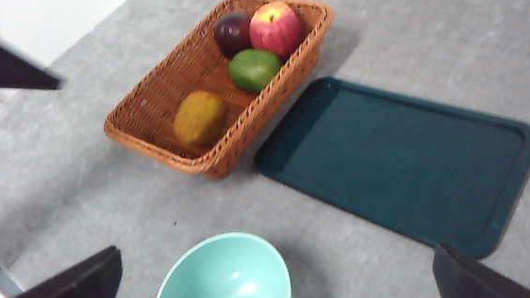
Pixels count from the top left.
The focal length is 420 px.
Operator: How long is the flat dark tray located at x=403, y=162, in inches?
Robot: 10.6 in or so.
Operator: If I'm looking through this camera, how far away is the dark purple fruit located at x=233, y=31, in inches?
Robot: 22.3 in, roughly.
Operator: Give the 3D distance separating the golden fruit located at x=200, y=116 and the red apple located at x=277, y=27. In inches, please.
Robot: ~5.8 in
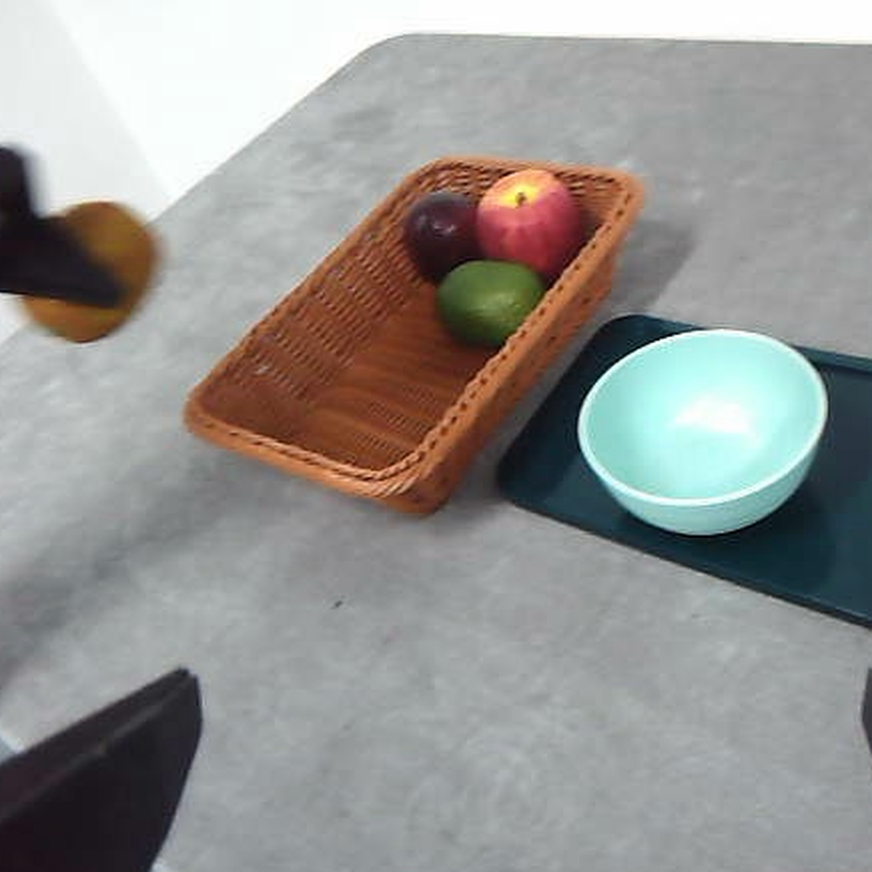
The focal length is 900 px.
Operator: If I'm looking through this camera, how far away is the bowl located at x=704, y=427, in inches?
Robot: 19.5 in, roughly.
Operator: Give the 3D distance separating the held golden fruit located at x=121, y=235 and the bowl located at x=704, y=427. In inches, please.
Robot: ~12.2 in
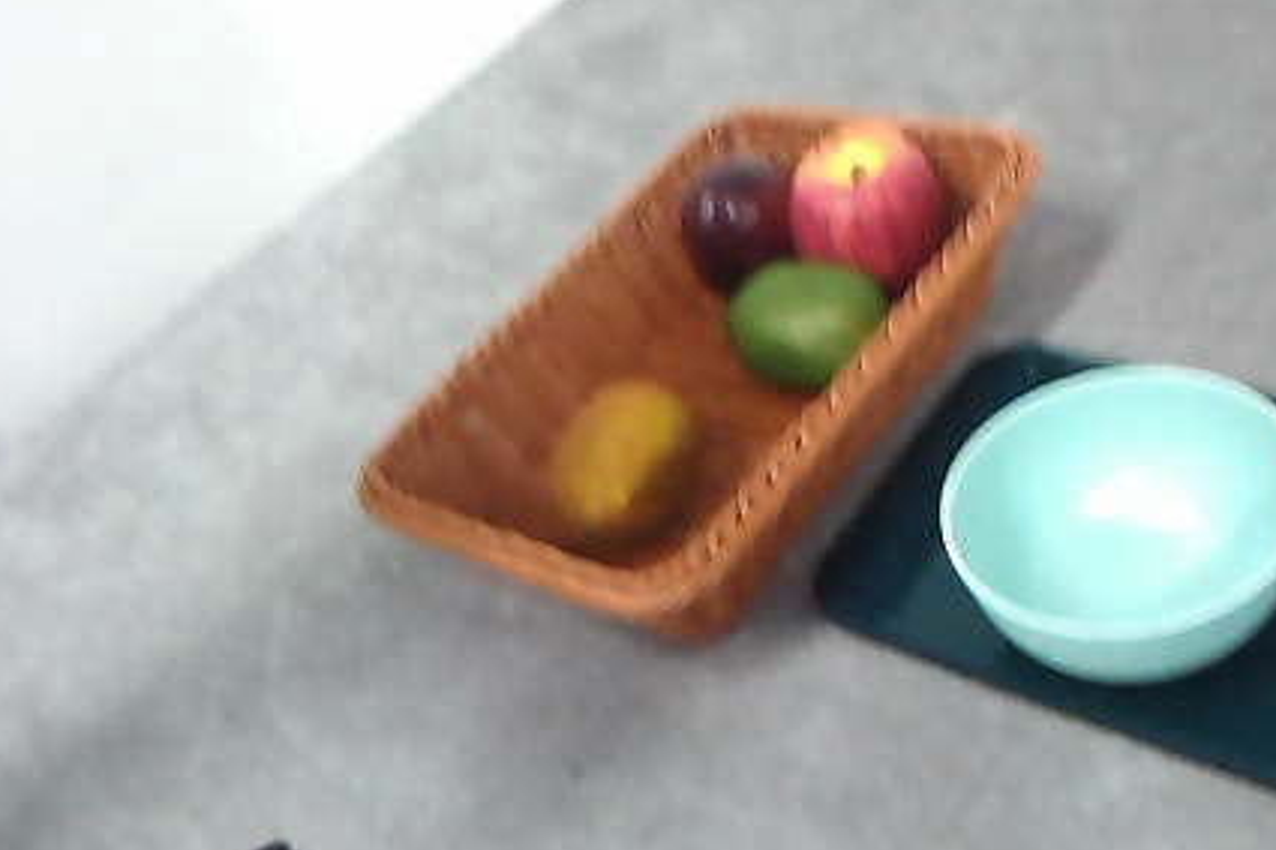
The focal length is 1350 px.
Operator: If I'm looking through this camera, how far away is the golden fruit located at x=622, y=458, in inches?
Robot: 21.3 in, roughly.
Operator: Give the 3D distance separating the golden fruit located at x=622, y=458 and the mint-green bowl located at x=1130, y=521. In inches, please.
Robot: ~7.8 in
